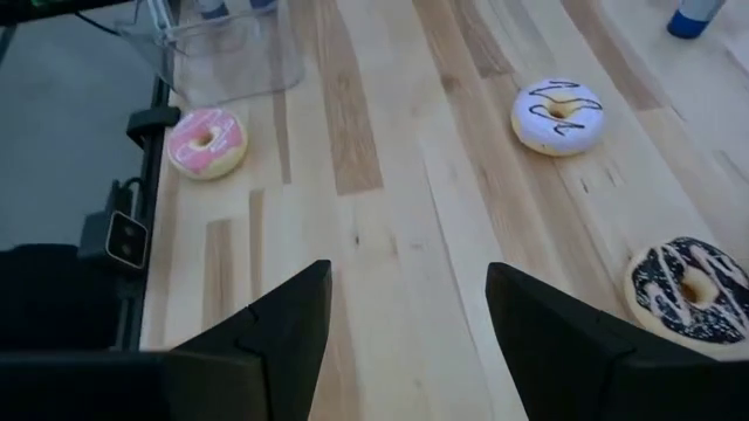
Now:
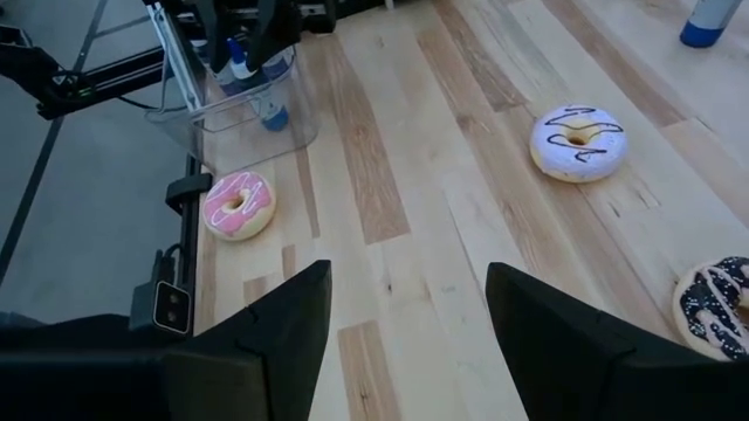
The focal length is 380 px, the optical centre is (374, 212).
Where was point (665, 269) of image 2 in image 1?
[621, 243]
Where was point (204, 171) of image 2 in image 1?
[171, 103]
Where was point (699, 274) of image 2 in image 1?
[652, 250]
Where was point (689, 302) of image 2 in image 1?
[640, 275]
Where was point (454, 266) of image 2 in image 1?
[424, 224]
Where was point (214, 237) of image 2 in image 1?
[178, 174]
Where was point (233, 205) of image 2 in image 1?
[201, 142]
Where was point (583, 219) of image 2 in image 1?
[553, 191]
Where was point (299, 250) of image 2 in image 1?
[267, 195]
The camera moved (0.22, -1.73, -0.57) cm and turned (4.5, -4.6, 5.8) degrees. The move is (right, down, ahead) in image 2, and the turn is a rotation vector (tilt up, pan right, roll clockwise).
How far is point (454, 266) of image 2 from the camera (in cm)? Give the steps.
Same point in image 1: (424, 224)
Lens distortion: small
Corrected for the turn = (424, 224) rotated by (-4.5, 4.6, -5.8) degrees = (458, 248)
Disparity in y = 248 - 266 = -18 px
Pixels from centre = 248 - 212 = 36 px
Depth = (focal length × move down - pixels from centre × move ahead) / disparity = (380 × (-1.73) - 36 × (-0.57)) / (-18) = (-657.4 - (-20.52)) / (-18) = -636.88 / (-18) = 35.4 cm
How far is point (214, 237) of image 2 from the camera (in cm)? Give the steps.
Same point in image 1: (178, 174)
Lens distortion: small
Corrected for the turn = (178, 174) rotated by (-4.5, 4.6, -5.8) degrees = (214, 222)
Disparity in y = 222 - 237 = -15 px
Pixels from centre = 222 - 212 = 10 px
Depth = (focal length × move down - pixels from centre × move ahead) / disparity = (380 × (-1.73) - 10 × (-0.57)) / (-15) = (-657.4 - (-5.7)) / (-15) = -651.7 / (-15) = 43.4 cm
